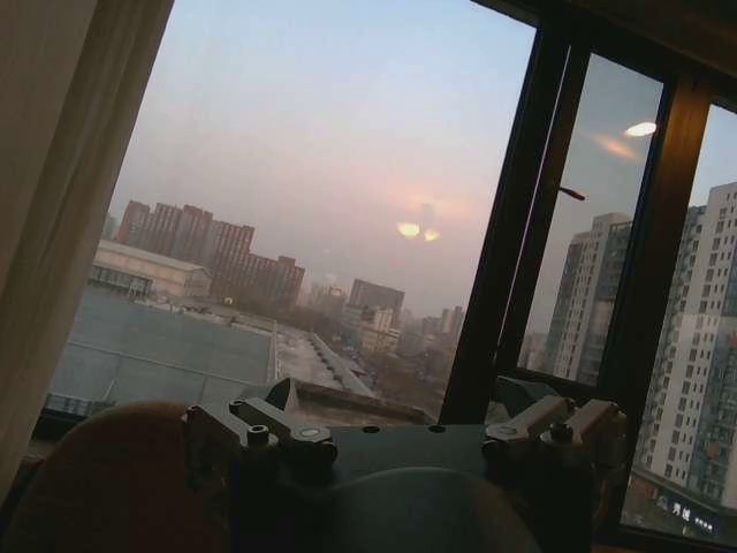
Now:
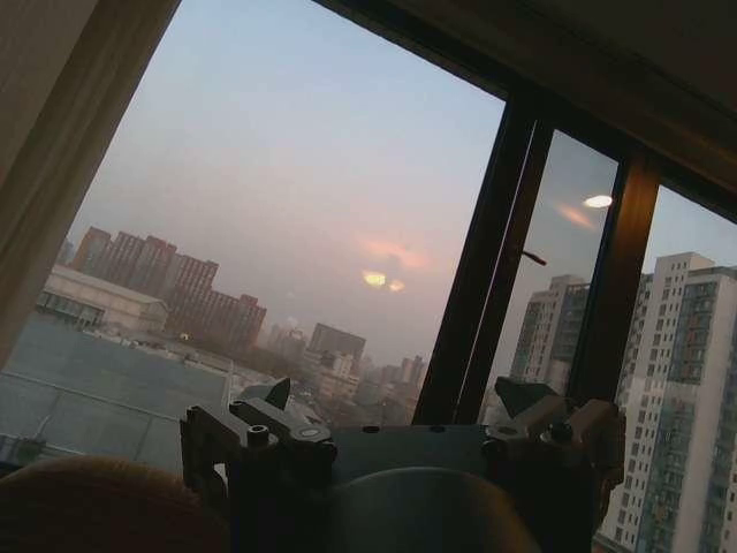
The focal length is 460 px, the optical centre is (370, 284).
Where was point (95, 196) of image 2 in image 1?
[130, 170]
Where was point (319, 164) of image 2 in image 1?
[344, 117]
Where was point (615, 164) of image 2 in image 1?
[660, 85]
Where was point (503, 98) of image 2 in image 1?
[534, 24]
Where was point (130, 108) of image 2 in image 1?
[153, 79]
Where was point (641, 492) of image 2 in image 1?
[693, 429]
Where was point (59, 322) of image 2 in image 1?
[112, 293]
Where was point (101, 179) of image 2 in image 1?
[134, 152]
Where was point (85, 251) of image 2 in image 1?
[128, 224]
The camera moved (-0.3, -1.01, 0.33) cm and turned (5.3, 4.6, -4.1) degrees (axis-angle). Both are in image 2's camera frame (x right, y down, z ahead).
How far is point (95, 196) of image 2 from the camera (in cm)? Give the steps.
Match in image 1: (130, 170)
Lens distortion: small
Without the rotation = (130, 170) rotated by (-5.3, -4.6, 4.1) degrees = (94, 192)
Shift in y = 192 - 196 = -4 px, too small to triangulate
Estimated depth ~ 101.5 cm
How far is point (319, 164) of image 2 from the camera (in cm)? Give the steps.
Match in image 1: (344, 117)
Lens distortion: small
Without the rotation = (344, 117) rotated by (-5.3, -4.6, 4.1) degrees = (318, 160)
Shift in y = 160 - 164 = -4 px, too small to triangulate
Estimated depth ~ 117.3 cm
